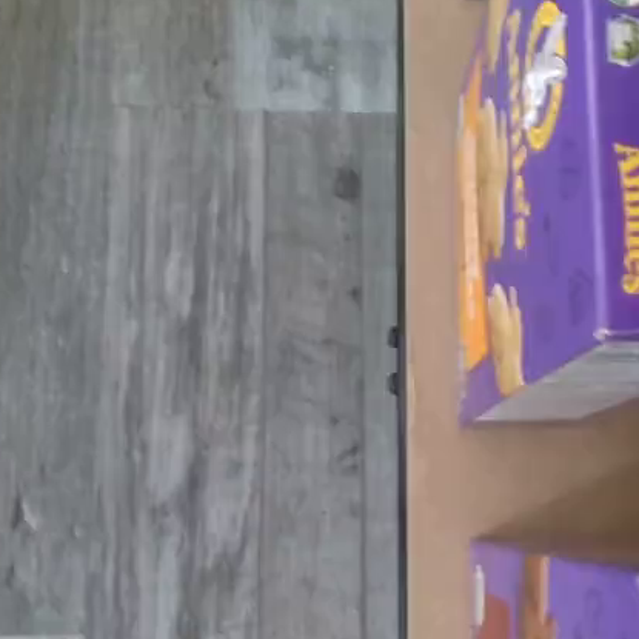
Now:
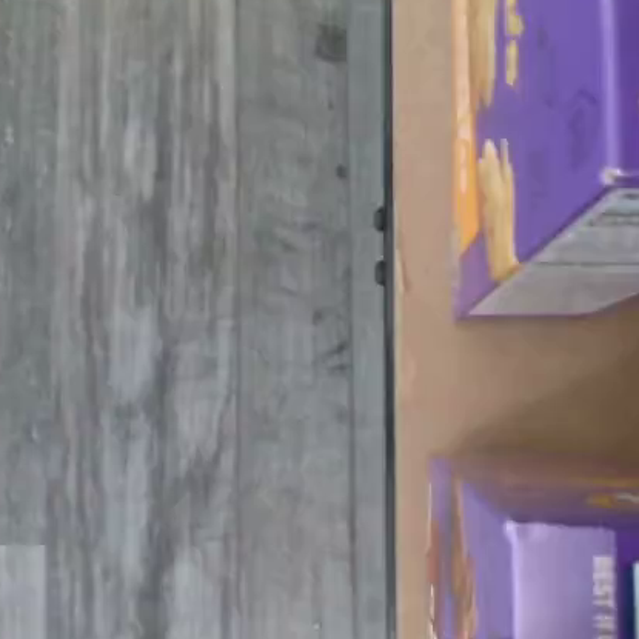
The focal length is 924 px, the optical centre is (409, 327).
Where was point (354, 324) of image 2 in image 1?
[366, 429]
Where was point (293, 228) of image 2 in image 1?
[312, 344]
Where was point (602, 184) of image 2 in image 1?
[596, 339]
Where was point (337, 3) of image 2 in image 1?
[353, 151]
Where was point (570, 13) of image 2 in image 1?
[569, 213]
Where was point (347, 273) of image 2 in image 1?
[359, 384]
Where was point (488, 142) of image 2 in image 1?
[497, 285]
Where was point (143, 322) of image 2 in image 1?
[178, 429]
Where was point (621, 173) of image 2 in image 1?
[609, 332]
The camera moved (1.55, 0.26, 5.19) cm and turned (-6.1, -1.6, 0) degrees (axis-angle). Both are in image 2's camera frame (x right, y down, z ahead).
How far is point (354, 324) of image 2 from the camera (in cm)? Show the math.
Match in image 1: (366, 429)
Lens distortion: small
Without the rotation = (366, 429) rotated by (6.1, 1.6, 0) degrees = (392, 330)
Disparity in x = 392 - 354 = 38 px
Pixels from centre = 392 - 409 = -17 px
Depth = (focal length × move right - pixels from centre × move ahead) / disparity = (924 × 1.55 - (-17) × 5.19) / 38 = (1432.2 - (-88.23)) / 38 = 1520.43 / 38 = 40.0 cm
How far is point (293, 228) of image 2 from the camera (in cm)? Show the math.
Match in image 1: (312, 344)
Lens distortion: small
Without the rotation = (312, 344) rotated by (6.1, 1.6, 0) degrees = (338, 245)
Disparity in x = 338 - 293 = 45 px
Pixels from centre = 338 - 409 = -71 px
Depth = (focal length × move right - pixels from centre × move ahead) / disparity = (924 × 1.55 - (-71) × 5.19) / 45 = (1432.2 - (-368.49)) / 45 = 1800.69 / 45 = 40.0 cm
